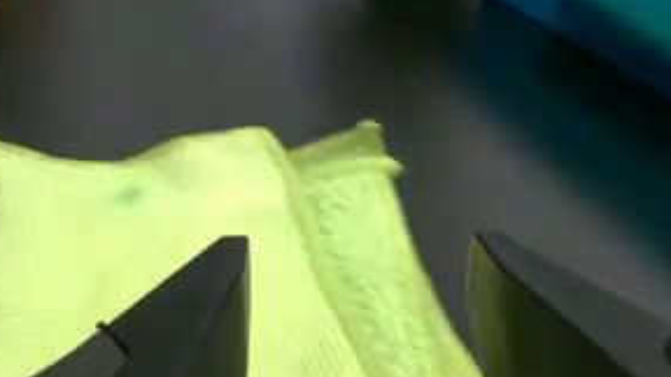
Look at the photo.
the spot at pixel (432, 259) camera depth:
24.0 cm.
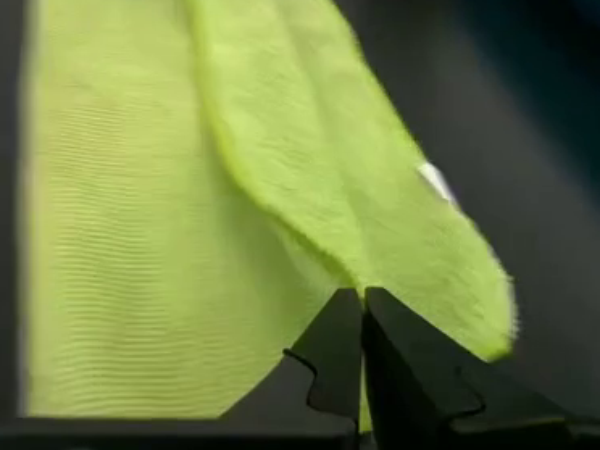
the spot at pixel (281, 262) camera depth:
16.8 cm.
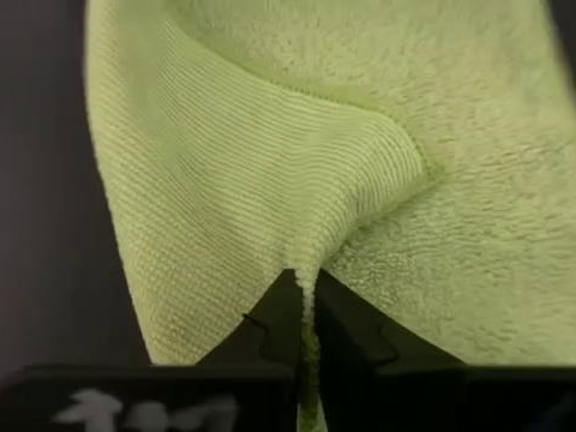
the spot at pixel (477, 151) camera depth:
12.8 cm.
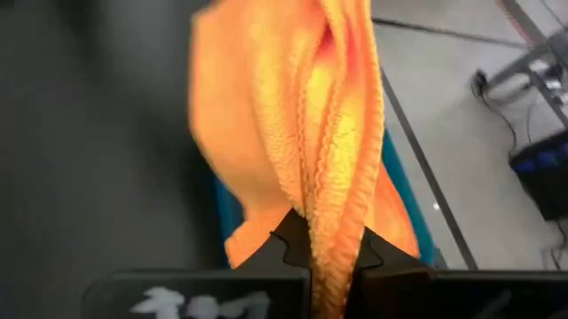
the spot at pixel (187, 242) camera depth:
25.1 cm.
